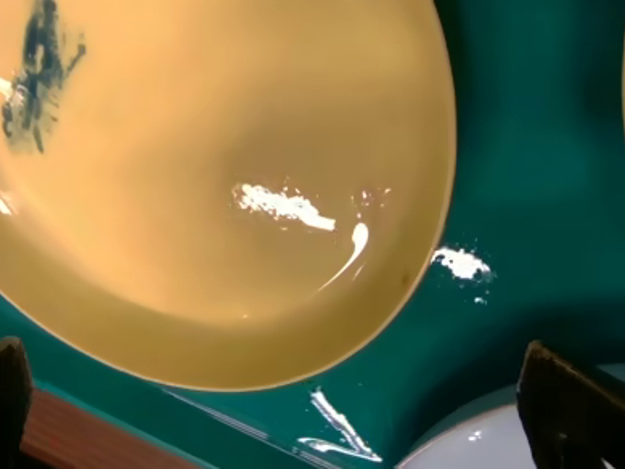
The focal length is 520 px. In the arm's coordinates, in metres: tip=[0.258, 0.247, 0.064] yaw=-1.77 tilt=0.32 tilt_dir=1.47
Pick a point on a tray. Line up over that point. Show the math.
Tray: at (553, 269)
Spot straight below the gripper: (344, 204)
Error right in the picture ≈ 0.057 m
Error up in the picture ≈ -0.011 m
Picture right, in the arm's axes = (cos(yaw), sin(yaw)) = (cos(-1.77), sin(-1.77)) = (-0.198, -0.980)
Picture up, in the arm's axes = (-sin(yaw), cos(yaw)) = (0.980, -0.198)
Move = error right × picture right + error up × picture up = 0.057 × (-0.198, -0.980) + (-0.011) × (0.980, -0.198) = (-0.022, -0.054) m
Goal = tip + move = (0.258, 0.247) + (-0.022, -0.054) = (0.236, 0.193) m
Distance to move = √((-0.022)² + (-0.054)²) = 0.058 m
Lined up before the move (within 0.02 m)? 0.058 ≥ 0.02, so no
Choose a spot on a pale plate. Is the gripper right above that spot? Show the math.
Pale plate: at (156, 57)
Spot straight below the gripper: (344, 204)
Error right in the picture ≈ -0.059 m
Error up in the picture ≈ 0.037 m
Picture right, in the arm's axes = (cos(yaw), sin(yaw)) = (cos(-1.77), sin(-1.77)) = (-0.198, -0.980)
Picture up, in the arm's axes = (-sin(yaw), cos(yaw)) = (0.980, -0.198)
Move = error right × picture right + error up × picture up = -0.059 × (-0.198, -0.980) + 0.037 × (0.980, -0.198) = (0.048, 0.050) m
Goal = tip + move = (0.258, 0.247) + (0.048, 0.050) = (0.306, 0.297) m
Distance to move = √(0.048² + 0.050²) = 0.069 m
Lined up (within 0.02 m)? 0.069 ≥ 0.02, so no
